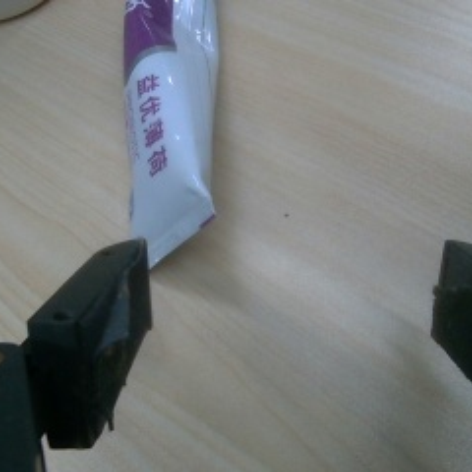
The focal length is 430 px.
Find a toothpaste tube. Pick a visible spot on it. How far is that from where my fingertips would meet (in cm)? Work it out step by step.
Where the fingertips would meet: pixel (286, 260), depth ≈ 11.2 cm
Toothpaste tube: pixel (172, 52), depth ≈ 15.0 cm
Ahead = object depth − fingertip depth = 15.0 − 11.2 = 3.8 cm
Right of the fingertips ≈ -3.7 cm
Down from the fingertips ≈ -7.1 cm
Straight-line distance = √(ahead² + right² + down²) = √(3.8² + (-3.7)² + (-7.1)²) = 8.9 cm
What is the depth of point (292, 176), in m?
0.153
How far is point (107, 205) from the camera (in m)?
0.159
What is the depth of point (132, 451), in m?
0.119
